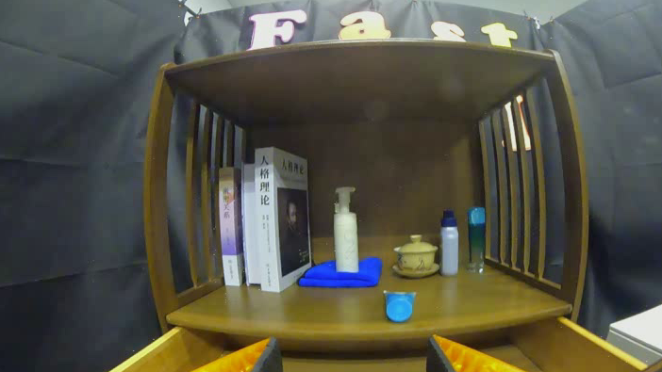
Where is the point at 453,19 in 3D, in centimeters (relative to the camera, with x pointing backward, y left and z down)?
(-107.8, -50.4, -84.6)

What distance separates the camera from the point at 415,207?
2.181 ft

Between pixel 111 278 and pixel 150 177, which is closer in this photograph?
pixel 150 177

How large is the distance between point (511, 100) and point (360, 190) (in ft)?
1.260

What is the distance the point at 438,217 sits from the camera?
2.159ft

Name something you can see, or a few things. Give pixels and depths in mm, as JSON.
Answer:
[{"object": "small blue cup", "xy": [399, 304], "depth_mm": 331}, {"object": "countertop", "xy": [269, 315], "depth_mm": 367}, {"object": "pump bottle", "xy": [345, 230], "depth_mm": 568}, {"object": "folded blue cloth", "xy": [334, 279], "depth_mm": 510}, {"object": "lidded tea cup", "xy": [416, 254], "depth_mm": 523}]

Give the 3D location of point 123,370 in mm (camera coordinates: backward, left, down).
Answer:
(-205, 222, 207)

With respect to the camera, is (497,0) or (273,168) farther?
(497,0)

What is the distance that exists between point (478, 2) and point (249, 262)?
5.696 ft

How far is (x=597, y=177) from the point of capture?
0.873 meters

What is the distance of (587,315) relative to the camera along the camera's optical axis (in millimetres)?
840

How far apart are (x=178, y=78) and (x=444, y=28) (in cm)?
111.7

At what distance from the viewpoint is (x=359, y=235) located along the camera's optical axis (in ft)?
2.192

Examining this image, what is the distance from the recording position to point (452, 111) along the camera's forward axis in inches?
23.44

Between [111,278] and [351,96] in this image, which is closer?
[351,96]

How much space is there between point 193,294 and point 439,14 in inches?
55.63

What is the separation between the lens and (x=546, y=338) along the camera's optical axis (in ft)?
0.962

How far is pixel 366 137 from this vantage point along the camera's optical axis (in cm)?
68.9
